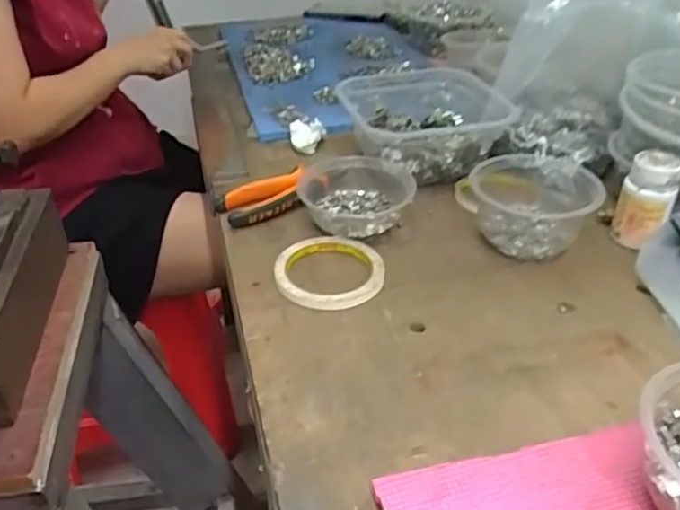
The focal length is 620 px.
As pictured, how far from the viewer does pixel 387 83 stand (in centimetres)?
77.7

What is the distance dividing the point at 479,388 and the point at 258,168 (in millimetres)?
386

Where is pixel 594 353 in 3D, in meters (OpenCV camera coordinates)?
(0.194, 0.075, 0.483)

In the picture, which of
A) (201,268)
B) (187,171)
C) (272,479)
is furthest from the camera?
(187,171)

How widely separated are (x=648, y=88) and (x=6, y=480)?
2.118 feet

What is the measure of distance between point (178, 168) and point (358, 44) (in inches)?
14.51

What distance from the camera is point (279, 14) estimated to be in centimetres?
118.6

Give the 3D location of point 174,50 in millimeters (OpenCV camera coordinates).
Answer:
(-246, -304, 911)

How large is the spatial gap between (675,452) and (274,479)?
0.23 meters

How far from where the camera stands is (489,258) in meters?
0.59

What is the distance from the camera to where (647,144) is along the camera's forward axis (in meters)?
0.60

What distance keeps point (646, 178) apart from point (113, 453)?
100.6 centimetres

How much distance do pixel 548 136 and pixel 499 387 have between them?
35.0 centimetres

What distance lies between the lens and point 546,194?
664 mm

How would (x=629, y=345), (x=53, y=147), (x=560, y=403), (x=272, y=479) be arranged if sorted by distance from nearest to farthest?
(x=272, y=479), (x=560, y=403), (x=629, y=345), (x=53, y=147)

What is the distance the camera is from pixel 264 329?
50.6cm

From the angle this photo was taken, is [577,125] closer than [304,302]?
No

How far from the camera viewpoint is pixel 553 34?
2.170 feet

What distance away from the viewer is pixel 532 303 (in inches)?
20.79

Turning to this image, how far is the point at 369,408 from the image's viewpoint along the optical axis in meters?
0.44

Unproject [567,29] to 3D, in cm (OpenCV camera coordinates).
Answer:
(23.7, -23.6, 65.7)

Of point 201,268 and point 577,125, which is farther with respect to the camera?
point 201,268
